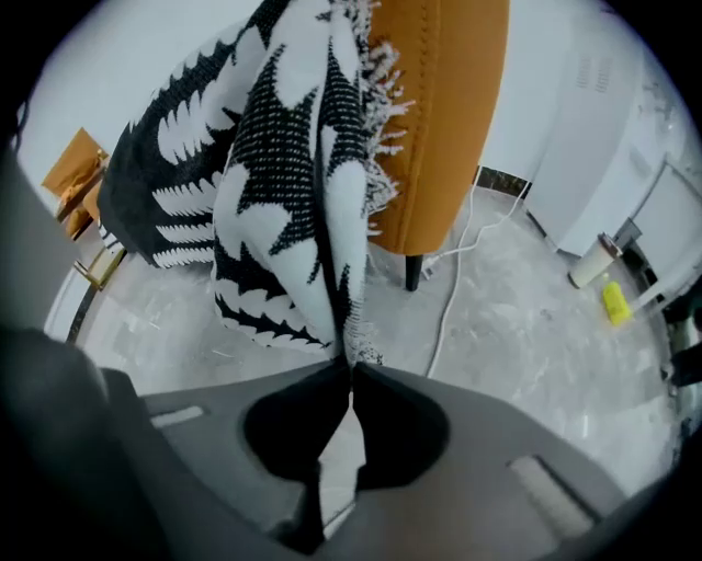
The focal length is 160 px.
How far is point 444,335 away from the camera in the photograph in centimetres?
21.9

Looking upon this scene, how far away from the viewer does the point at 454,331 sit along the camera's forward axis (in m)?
0.220
